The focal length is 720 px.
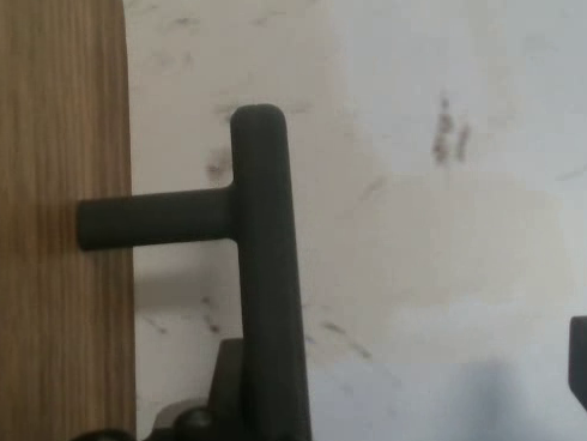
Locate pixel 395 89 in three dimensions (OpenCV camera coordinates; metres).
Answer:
(0.037, -0.047, 0.261)

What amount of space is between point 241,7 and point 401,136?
0.08 meters

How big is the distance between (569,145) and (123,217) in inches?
6.13

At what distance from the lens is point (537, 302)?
241mm

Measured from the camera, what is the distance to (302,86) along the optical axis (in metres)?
0.26

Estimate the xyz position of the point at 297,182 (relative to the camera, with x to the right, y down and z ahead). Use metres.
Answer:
(0.001, -0.013, 0.256)

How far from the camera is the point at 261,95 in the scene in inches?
10.36

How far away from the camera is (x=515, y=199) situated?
0.25 metres

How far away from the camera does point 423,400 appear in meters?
0.24

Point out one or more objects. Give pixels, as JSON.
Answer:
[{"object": "black T-shaped handle", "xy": [266, 242]}]

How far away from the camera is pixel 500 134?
255 mm

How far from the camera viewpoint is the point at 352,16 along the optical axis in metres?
0.27

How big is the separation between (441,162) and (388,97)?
0.03 metres

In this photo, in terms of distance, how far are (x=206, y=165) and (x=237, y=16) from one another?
58mm

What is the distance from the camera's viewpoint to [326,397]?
23.8 centimetres
